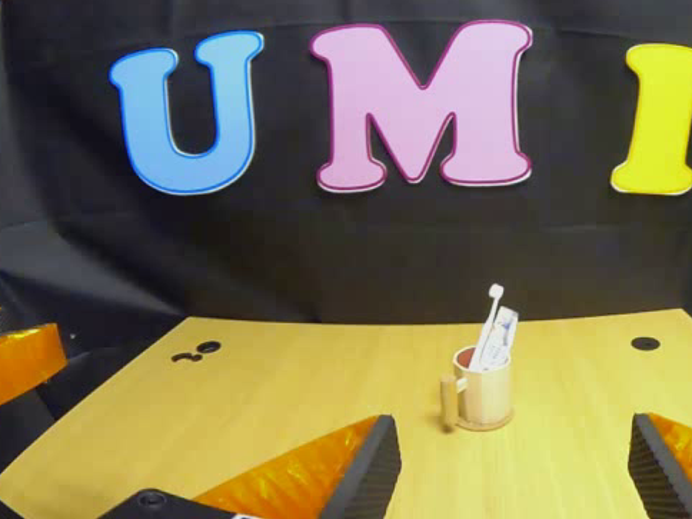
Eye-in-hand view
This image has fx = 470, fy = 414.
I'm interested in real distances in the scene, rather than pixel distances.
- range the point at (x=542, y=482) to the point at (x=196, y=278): 0.783 m
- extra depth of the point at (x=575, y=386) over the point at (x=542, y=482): 0.177 m
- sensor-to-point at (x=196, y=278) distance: 0.962 m
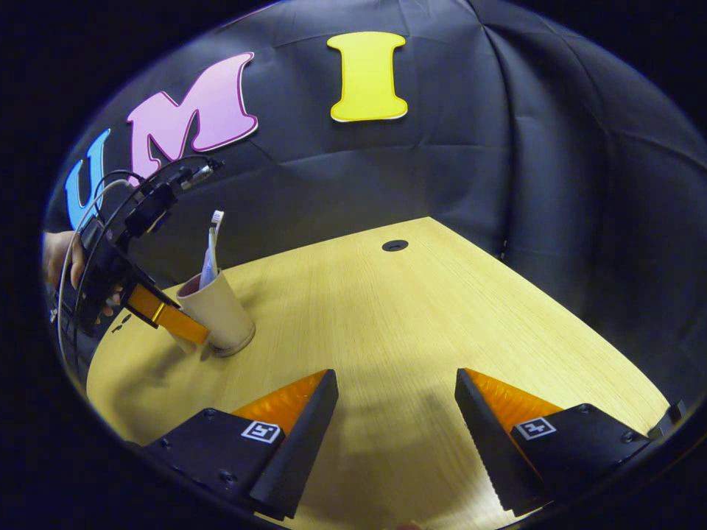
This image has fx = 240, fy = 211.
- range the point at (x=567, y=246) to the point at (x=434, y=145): 0.427 m
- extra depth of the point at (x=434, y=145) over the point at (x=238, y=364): 0.200 m
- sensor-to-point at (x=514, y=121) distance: 0.371 m
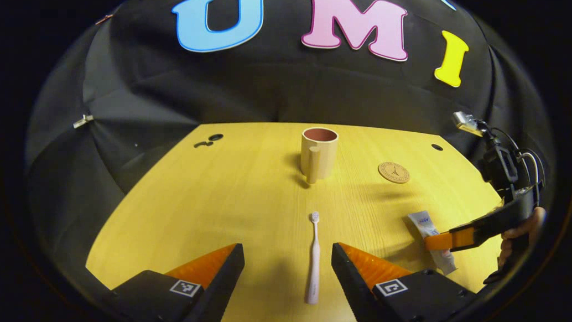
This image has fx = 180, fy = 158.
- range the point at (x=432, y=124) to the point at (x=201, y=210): 0.859 m
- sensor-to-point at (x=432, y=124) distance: 0.541 m
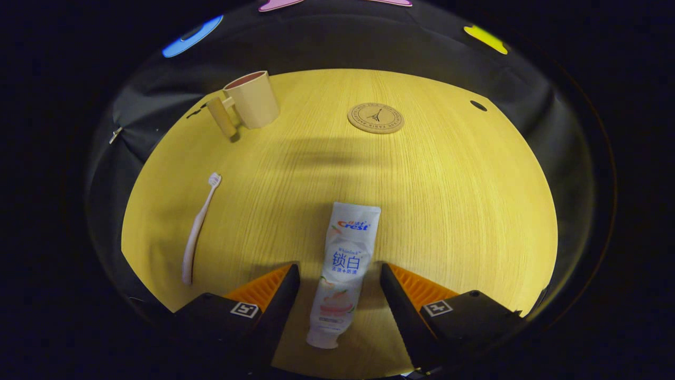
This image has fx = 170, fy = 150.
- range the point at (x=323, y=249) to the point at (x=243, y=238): 0.093 m
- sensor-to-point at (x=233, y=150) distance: 0.236 m
